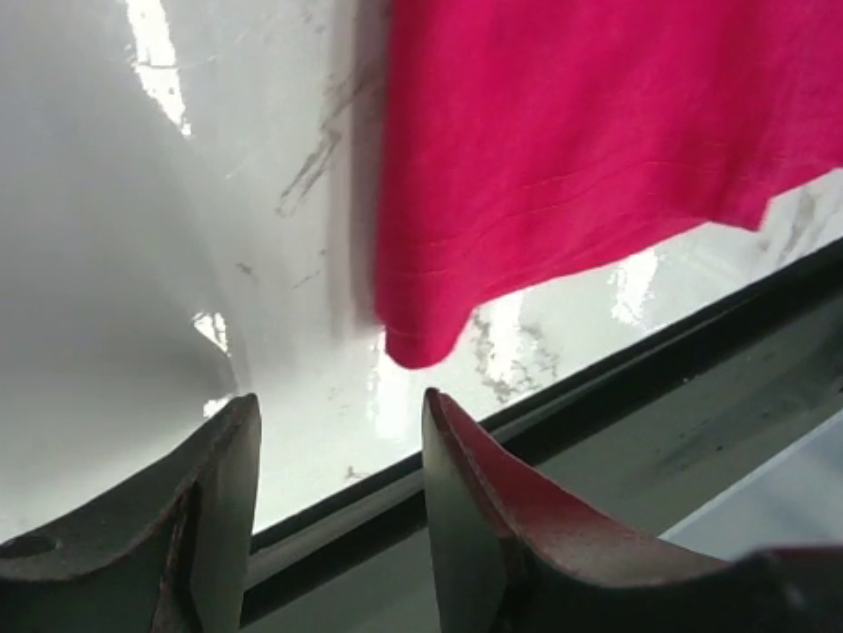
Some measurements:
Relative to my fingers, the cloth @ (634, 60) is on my right.
